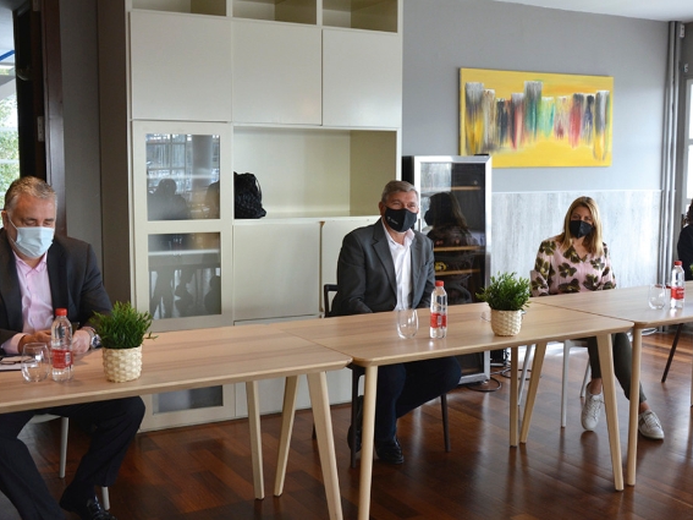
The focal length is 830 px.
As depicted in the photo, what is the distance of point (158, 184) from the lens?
13.7ft

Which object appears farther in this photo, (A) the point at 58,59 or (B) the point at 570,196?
(B) the point at 570,196

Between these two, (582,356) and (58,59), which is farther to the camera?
(582,356)

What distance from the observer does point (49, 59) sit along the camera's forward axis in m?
4.18

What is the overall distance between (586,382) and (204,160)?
2.45m

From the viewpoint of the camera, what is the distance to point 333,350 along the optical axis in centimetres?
286

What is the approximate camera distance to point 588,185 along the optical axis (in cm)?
637

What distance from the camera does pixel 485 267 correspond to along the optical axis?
5244mm

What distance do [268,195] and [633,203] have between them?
3.31m

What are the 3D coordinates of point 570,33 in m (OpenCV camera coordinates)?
(1.65, -1.67, 6.13)

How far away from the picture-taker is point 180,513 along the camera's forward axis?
321cm

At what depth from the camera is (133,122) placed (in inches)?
158

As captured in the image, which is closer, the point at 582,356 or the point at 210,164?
the point at 210,164

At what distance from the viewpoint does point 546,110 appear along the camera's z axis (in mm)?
6043

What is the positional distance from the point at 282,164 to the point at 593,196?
2732 millimetres

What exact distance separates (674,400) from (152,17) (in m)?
3.50

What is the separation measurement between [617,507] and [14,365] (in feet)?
7.48

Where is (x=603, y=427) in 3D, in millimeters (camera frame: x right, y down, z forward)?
(1312, 856, 4236)

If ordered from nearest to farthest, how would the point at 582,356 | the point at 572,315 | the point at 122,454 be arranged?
the point at 122,454, the point at 572,315, the point at 582,356

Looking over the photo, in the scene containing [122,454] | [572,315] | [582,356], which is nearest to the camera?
[122,454]

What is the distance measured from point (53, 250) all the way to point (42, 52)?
5.11 ft

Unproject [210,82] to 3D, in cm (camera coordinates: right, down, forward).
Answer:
(-68, -88, 416)

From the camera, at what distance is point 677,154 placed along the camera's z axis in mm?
6837
